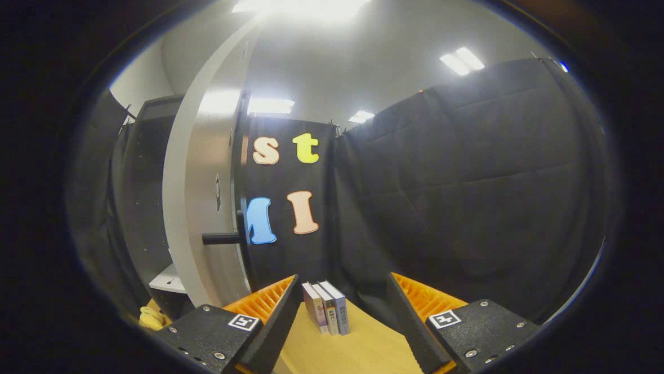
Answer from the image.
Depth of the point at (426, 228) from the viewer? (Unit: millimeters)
685 millimeters or so.
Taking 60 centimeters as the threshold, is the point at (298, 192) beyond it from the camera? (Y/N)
Y
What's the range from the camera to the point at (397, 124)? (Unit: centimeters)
About 84.7 centimeters from the camera.
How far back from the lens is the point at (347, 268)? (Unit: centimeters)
102.2 centimeters, roughly.
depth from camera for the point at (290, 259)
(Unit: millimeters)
It's 997 millimeters away.
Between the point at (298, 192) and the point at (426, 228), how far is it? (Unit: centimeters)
approx 75.1 centimeters
